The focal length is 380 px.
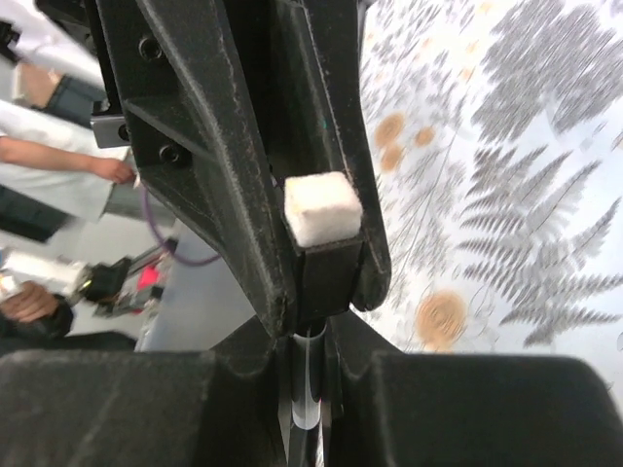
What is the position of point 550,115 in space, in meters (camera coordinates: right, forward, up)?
(0.168, 0.267, 0.087)

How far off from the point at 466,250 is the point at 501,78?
0.151 metres

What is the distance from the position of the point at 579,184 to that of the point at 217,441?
0.272 metres

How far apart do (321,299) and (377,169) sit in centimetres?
33.1

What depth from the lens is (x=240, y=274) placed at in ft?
0.280

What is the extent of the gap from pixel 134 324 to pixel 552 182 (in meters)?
1.106

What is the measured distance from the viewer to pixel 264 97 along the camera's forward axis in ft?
0.357

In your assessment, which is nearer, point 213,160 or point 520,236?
point 213,160

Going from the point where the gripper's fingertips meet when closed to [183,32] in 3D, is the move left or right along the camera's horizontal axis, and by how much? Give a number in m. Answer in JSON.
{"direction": "left", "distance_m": 0.025}

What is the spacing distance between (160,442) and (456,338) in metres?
0.261

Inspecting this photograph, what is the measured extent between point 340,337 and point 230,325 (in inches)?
17.80

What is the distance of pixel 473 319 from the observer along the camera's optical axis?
0.837 ft

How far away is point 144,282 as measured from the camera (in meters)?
0.871

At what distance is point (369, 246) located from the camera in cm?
8.1

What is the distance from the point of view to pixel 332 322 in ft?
0.316

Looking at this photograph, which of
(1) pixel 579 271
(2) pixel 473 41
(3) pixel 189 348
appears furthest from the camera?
(3) pixel 189 348

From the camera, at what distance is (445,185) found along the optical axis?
31.7 centimetres

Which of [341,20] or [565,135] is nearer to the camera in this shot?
[341,20]

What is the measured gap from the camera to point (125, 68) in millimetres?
101

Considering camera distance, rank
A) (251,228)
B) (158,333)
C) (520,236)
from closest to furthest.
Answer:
(251,228) < (520,236) < (158,333)

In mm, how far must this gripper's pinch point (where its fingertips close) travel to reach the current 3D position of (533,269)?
166

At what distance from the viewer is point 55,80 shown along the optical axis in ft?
6.854

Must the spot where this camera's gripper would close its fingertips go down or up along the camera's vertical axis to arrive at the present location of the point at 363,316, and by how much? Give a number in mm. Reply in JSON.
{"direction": "down", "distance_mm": 49}

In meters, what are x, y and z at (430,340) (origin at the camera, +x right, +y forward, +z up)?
(0.085, 0.274, -0.074)

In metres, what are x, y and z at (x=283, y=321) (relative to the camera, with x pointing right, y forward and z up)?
(-0.006, 0.078, -0.017)

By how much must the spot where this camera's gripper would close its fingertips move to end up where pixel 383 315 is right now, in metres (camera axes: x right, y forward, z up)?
(0.060, 0.167, -0.045)

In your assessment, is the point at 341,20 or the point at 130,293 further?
the point at 130,293
